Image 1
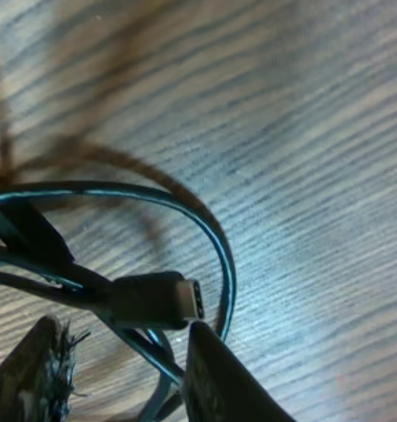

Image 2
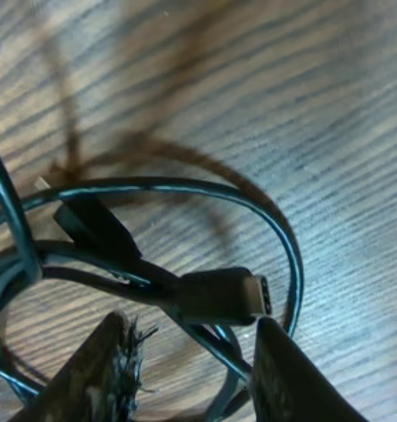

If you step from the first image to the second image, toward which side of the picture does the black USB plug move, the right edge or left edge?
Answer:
right edge
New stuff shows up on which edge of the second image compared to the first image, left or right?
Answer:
left
